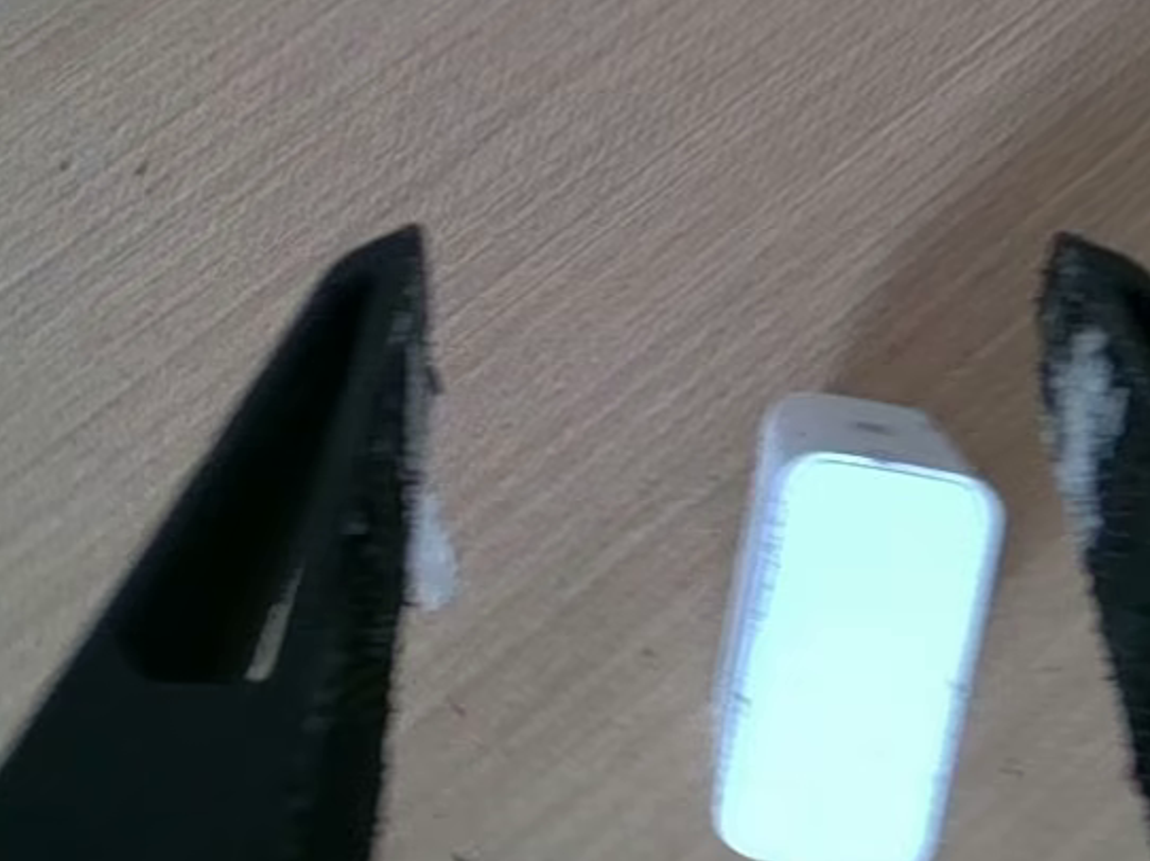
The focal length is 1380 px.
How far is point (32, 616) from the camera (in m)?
0.23
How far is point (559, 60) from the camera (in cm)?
25.5
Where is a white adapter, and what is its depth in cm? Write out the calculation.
Location: (879, 522)
Edge pixels: (718, 711), (953, 755)
Apparent size = sqrt((953 - 718)^2 + (755 - 711)^2) = 239 px
Physical size ≈ 3.0 cm
Depth = focal length * physical size / apparent size = 1380 * 3.0 / 239 = 17.3 cm
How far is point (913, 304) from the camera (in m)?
0.24
